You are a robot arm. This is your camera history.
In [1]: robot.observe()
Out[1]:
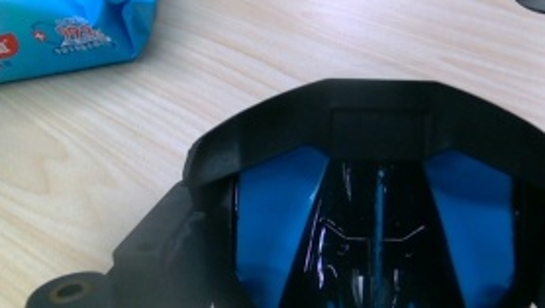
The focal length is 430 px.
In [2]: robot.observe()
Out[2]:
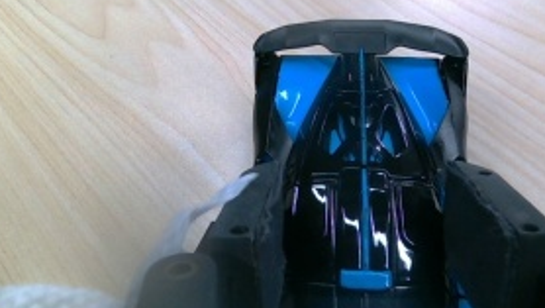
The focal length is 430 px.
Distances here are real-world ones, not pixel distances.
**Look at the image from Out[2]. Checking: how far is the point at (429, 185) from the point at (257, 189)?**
3.8 centimeters

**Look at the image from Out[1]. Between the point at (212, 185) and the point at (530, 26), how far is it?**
25.5 centimeters

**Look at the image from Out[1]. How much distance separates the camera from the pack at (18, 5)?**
25.5 centimeters

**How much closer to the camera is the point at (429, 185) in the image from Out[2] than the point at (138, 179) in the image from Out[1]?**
14.6 centimeters

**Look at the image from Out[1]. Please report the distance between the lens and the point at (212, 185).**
8.2 centimeters

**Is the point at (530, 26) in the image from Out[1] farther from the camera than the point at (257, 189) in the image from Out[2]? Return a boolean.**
true

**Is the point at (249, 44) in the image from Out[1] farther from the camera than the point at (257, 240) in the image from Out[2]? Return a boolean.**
true

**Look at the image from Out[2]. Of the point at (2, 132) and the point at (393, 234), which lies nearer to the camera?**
the point at (393, 234)

